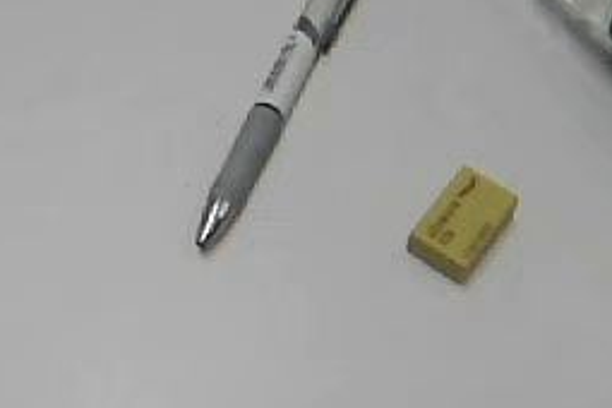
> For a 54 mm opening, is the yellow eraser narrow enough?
yes
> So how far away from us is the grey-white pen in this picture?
about 396 mm
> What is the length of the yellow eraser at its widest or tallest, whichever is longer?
about 35 mm
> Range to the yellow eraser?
about 370 mm
